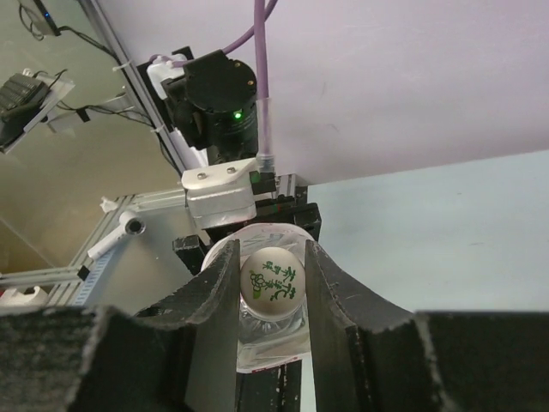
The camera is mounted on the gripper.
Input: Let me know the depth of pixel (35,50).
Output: About 743 mm
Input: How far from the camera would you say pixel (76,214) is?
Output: About 1272 mm
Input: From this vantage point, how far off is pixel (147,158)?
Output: About 965 mm
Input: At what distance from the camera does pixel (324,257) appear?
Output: About 119 mm
